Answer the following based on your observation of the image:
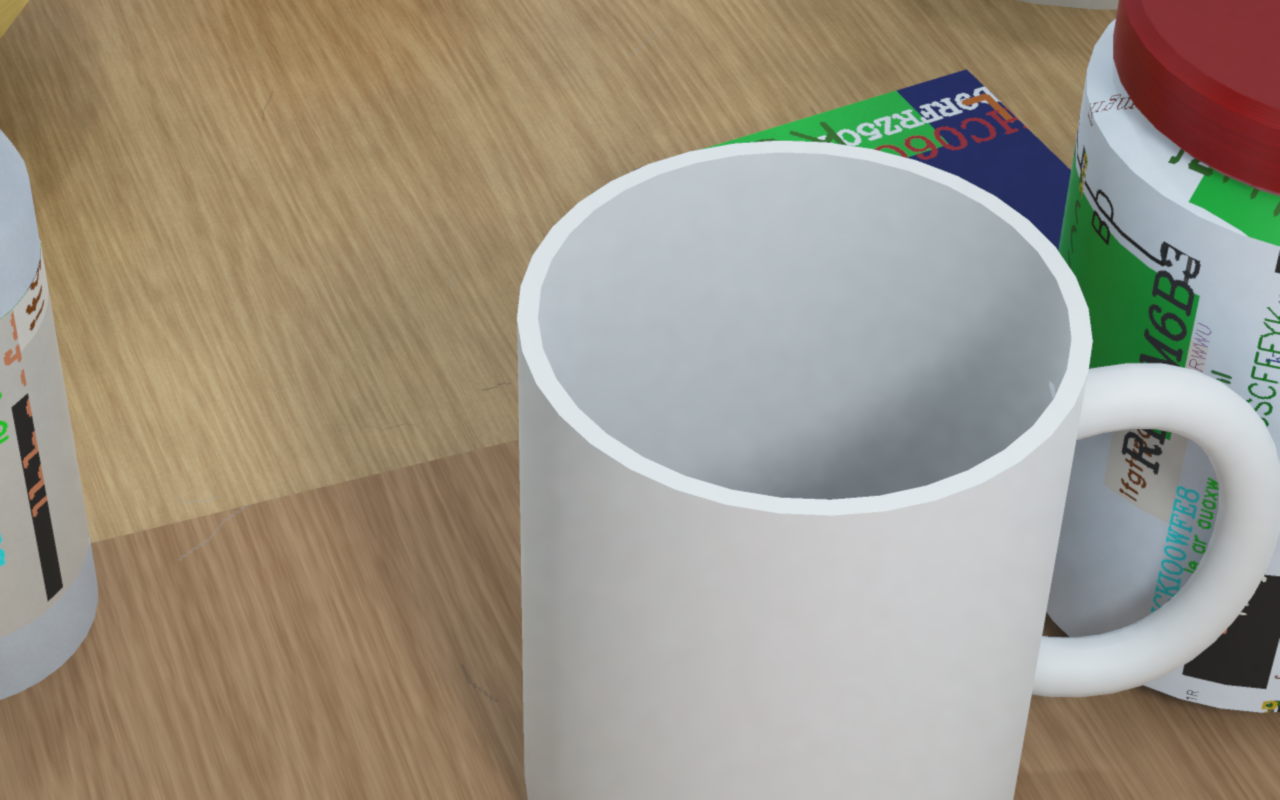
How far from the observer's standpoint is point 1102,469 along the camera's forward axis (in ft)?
1.479

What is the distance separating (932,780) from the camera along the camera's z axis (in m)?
0.410

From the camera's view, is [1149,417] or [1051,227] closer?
[1149,417]

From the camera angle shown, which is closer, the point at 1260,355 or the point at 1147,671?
the point at 1260,355

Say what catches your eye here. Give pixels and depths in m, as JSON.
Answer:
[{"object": "mug", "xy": [825, 392], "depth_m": 0.456}]

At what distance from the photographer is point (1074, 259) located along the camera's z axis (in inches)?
17.38

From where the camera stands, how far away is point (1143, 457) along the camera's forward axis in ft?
1.447

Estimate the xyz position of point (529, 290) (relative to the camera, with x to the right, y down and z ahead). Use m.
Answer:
(-0.016, -0.016, 0.397)

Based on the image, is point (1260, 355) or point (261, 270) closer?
point (1260, 355)

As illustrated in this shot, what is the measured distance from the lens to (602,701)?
40.6cm

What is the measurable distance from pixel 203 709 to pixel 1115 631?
0.158 meters

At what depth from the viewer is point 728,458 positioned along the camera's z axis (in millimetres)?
466

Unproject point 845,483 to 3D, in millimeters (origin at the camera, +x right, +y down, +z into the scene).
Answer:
(36, 15, 468)

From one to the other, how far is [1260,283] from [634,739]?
4.61 inches

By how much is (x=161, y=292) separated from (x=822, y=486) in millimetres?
162

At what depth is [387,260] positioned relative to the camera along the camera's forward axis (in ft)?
1.861

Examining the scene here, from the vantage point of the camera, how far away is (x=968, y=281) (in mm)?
425

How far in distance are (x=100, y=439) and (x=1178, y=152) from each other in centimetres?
22.4
